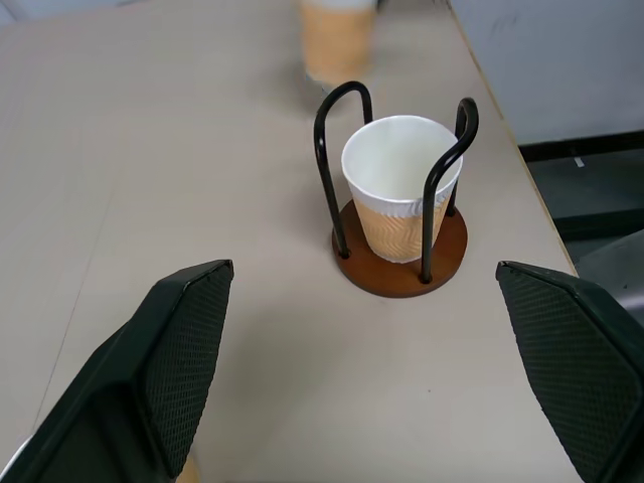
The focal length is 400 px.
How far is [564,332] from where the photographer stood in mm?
76

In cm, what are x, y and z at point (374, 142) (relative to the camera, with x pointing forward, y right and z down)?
(27.0, 3.5, -6.9)

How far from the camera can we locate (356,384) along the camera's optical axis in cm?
26.7

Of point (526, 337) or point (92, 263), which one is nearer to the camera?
point (526, 337)

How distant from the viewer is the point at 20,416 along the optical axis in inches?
11.51

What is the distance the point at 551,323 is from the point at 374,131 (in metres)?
0.206

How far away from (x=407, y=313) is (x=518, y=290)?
19.9 centimetres

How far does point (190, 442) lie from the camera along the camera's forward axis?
0.253 ft

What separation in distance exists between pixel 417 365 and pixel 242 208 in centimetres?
20.5

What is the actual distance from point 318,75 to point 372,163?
14.1 cm

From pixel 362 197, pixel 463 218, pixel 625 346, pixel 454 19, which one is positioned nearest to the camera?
pixel 625 346

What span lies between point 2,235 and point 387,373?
40.5 centimetres

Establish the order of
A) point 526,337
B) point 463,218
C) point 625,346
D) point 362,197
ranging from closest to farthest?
point 625,346
point 526,337
point 362,197
point 463,218

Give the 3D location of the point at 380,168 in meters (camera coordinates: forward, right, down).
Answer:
(0.284, 0.041, -0.054)

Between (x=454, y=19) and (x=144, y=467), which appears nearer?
(x=144, y=467)

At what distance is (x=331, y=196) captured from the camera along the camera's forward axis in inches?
10.00

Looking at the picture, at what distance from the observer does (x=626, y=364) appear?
6.2 cm

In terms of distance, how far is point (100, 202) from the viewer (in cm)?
40.3

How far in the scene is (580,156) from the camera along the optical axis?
1.062 meters

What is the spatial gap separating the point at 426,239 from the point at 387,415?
0.116 m

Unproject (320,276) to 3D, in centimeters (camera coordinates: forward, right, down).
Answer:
(31.5, -0.2, 2.6)

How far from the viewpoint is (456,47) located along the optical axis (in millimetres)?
449

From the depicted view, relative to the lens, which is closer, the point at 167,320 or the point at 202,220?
the point at 167,320
